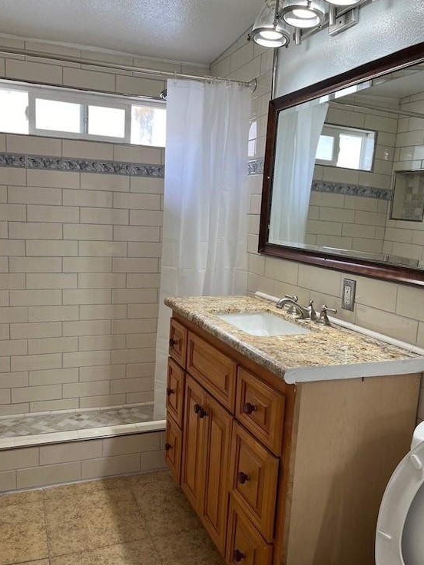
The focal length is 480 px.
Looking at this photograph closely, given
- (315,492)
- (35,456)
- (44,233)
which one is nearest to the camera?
(315,492)

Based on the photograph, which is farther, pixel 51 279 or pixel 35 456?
pixel 51 279

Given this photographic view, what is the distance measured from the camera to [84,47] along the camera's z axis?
9.81 ft

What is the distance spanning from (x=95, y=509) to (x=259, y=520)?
3.48ft

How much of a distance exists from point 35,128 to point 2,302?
109cm

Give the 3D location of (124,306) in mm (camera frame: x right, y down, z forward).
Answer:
(-591, 163, 3241)

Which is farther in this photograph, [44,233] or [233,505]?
[44,233]

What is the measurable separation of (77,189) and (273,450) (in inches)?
87.1

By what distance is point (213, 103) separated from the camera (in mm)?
2558

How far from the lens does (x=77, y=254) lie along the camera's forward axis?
122 inches

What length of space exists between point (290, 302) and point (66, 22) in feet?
6.46

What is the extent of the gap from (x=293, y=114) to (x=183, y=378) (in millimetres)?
1299

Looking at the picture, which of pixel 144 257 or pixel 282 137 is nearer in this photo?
pixel 282 137

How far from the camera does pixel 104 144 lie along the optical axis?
122 inches

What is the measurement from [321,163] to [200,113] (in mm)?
800

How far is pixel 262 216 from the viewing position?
2.47 meters

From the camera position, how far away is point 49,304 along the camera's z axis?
3072mm

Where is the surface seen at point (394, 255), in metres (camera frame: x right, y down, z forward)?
(0.62, -0.09, 1.66)

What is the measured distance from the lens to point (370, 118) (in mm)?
1780

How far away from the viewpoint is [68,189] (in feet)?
9.93

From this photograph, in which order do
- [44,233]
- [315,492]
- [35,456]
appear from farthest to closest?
[44,233] > [35,456] > [315,492]

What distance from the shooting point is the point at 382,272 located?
168 centimetres

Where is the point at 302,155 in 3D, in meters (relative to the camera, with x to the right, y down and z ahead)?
(0.40, -0.57, 2.19)
